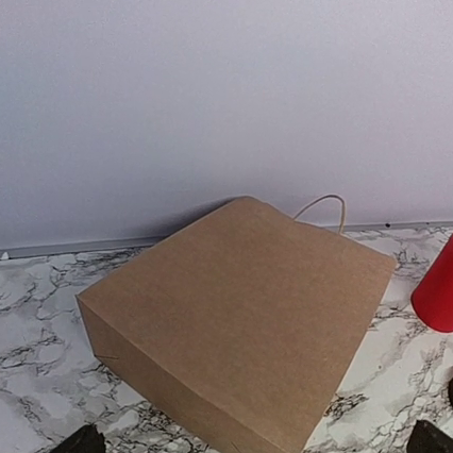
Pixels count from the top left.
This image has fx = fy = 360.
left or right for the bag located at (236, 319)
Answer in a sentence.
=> To bring the tool in line with the bag located at (236, 319), nudge it left.
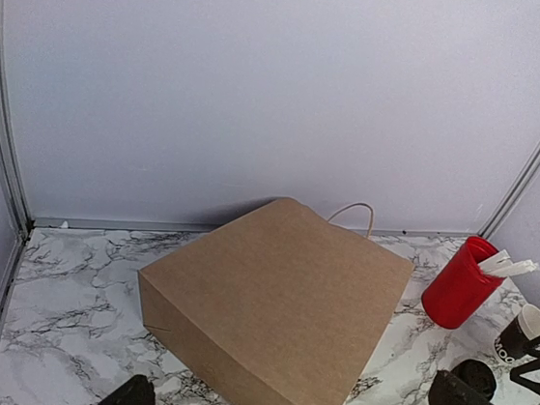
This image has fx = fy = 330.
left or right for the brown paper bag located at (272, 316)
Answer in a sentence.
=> To bring the tool in line with the brown paper bag located at (272, 316), nudge it left.
